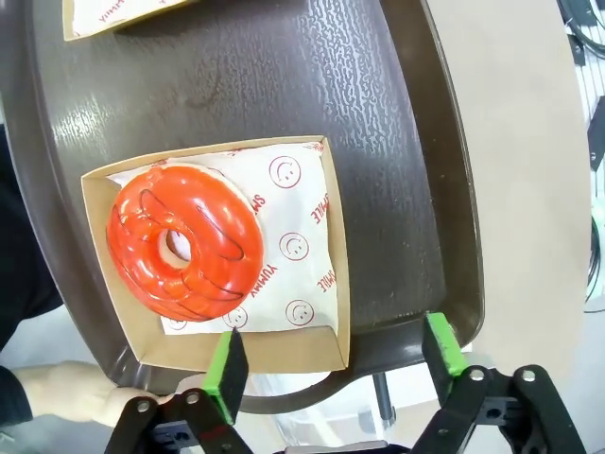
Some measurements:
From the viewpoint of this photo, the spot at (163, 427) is 86 mm away.
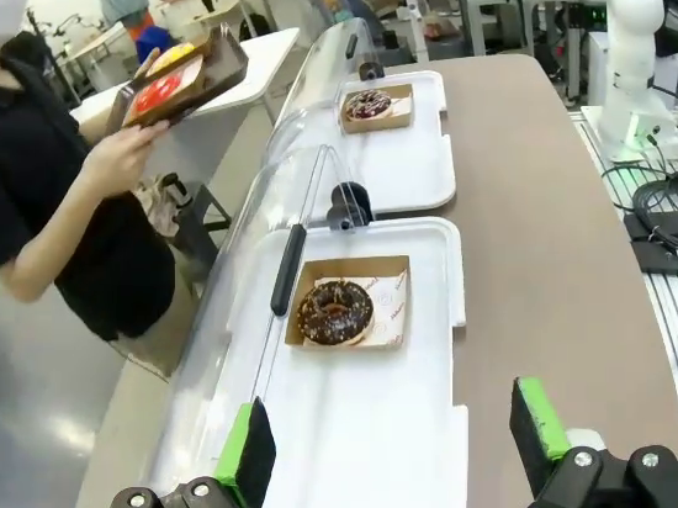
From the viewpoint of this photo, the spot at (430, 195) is 666 mm away.
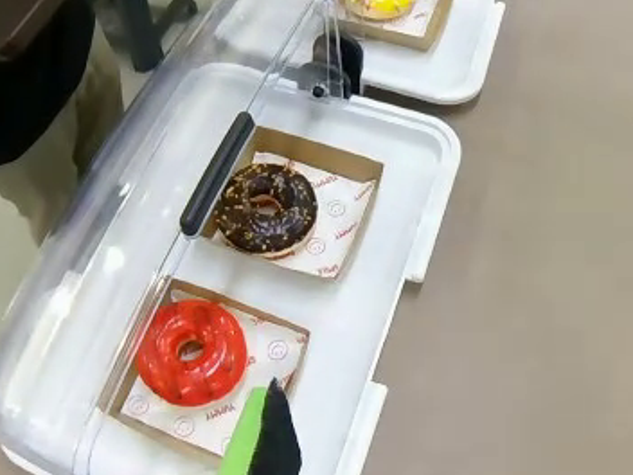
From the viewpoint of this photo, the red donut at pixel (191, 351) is 550 mm away.
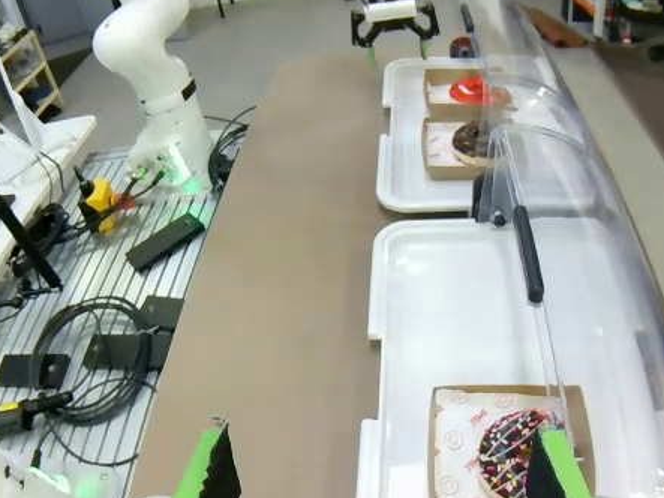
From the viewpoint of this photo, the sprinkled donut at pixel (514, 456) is 428 mm away.
